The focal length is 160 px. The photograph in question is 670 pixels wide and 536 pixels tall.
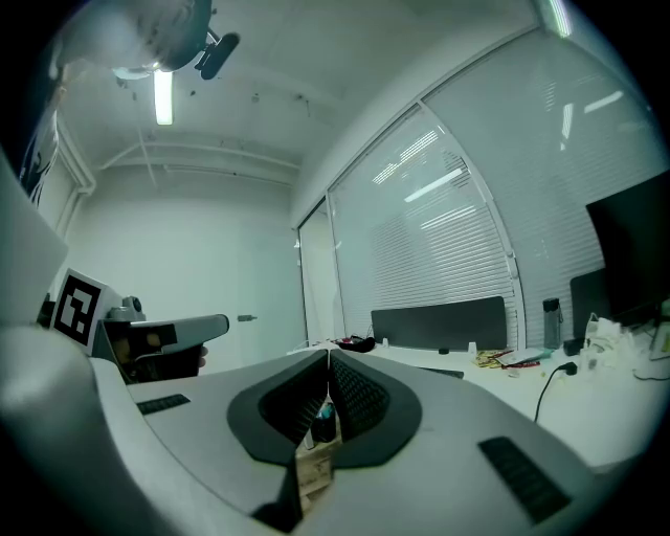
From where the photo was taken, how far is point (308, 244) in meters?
2.294

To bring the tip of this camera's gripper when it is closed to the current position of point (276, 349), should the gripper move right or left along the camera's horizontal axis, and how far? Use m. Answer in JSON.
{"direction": "left", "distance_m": 0.771}

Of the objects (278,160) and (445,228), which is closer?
(445,228)

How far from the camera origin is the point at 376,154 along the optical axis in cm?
119.7

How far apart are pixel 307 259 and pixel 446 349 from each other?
1.987m

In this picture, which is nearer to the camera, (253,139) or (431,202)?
(431,202)

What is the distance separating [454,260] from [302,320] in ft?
6.689

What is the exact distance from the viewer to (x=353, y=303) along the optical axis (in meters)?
1.349

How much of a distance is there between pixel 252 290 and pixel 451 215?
2.213m

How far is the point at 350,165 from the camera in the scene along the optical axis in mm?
1431

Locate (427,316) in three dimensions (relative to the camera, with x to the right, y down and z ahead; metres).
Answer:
(0.512, 0.257, 0.773)

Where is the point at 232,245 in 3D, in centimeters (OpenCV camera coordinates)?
(-139.2, -33.5, 195.4)

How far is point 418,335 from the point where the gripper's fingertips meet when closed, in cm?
91.5

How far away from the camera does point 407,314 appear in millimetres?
878

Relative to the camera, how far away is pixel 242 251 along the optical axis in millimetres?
2009

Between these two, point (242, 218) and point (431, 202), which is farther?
point (242, 218)

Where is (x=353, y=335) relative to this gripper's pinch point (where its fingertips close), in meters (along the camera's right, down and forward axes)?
(0.175, 0.520, 1.205)

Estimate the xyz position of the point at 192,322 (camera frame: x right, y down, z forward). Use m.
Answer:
(-0.131, 0.049, 0.113)

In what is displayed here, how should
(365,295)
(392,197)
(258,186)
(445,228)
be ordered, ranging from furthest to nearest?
(258,186) → (365,295) → (392,197) → (445,228)

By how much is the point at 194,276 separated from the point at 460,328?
8.440 ft

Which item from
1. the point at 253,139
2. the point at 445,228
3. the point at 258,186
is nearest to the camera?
the point at 445,228

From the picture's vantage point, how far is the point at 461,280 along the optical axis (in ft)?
2.181

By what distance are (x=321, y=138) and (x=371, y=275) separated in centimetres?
225.1

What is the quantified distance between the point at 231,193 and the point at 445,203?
106.48 inches

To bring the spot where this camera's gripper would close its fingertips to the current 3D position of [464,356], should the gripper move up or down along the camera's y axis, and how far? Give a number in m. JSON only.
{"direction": "down", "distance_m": 0.351}

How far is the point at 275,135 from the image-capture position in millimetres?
1883

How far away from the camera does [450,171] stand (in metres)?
0.697
